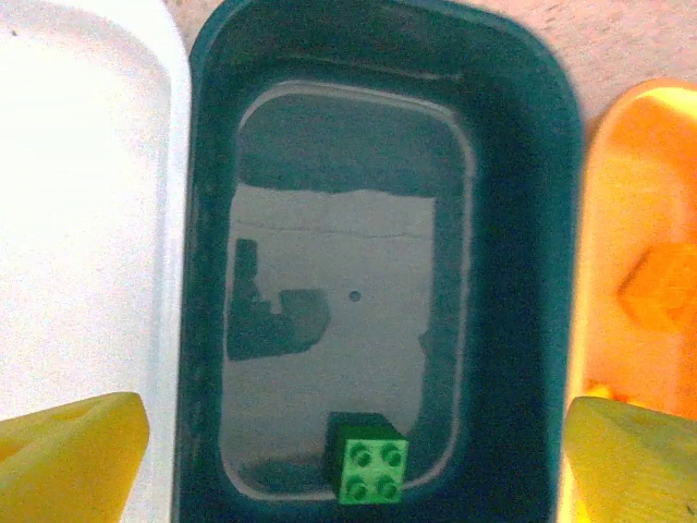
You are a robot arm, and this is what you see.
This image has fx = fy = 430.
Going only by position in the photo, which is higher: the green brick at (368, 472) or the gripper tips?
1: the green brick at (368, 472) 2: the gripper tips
2

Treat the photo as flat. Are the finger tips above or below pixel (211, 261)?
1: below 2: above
1

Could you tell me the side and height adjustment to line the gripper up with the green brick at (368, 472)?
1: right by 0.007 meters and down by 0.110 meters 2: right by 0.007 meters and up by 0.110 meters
1

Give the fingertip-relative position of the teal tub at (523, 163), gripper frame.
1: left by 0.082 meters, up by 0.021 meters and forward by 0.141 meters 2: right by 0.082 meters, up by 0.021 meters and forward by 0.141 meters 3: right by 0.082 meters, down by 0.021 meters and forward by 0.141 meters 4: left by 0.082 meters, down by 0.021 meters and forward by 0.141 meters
2

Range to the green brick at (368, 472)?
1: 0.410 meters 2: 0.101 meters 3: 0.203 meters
3

